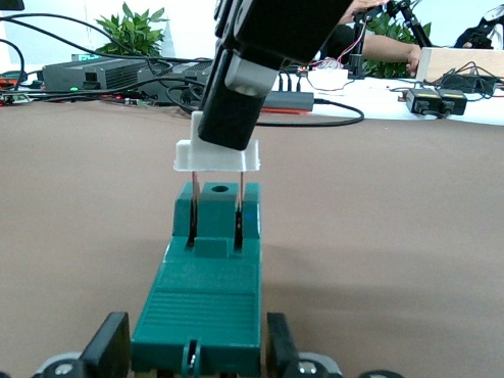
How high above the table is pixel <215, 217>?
4.3 centimetres
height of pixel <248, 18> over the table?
12.9 centimetres
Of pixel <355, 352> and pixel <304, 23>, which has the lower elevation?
Pixel <355, 352>
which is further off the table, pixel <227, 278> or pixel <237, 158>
Pixel <237, 158>
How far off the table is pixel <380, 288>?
0.0 centimetres
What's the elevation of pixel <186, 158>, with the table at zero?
6.8 centimetres
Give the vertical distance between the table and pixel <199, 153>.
7.1 centimetres
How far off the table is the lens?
12.6 centimetres
